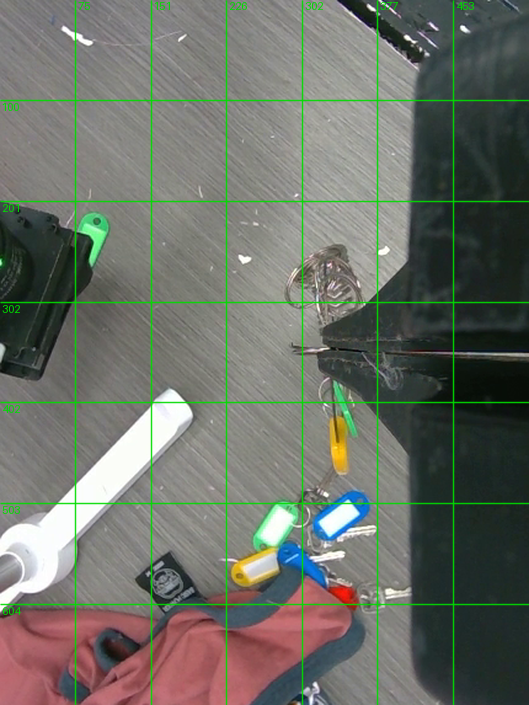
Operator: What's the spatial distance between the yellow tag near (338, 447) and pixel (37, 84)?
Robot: Just about 39.0 cm.
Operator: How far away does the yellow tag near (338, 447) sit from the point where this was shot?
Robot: 36.9 cm from the camera.
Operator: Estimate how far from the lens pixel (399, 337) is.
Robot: 8.4 cm.
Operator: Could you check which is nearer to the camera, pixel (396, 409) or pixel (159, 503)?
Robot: I'd say pixel (396, 409).
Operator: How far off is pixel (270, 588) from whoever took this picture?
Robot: About 34.8 cm from the camera.
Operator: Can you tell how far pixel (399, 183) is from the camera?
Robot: It's roughly 35.4 cm from the lens.
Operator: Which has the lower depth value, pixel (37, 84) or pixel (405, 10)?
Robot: Pixel (405, 10) is closest.
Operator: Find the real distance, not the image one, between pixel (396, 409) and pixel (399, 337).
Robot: Roughly 1.3 cm in a straight line.
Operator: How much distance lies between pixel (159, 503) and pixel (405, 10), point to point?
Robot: 42.6 cm
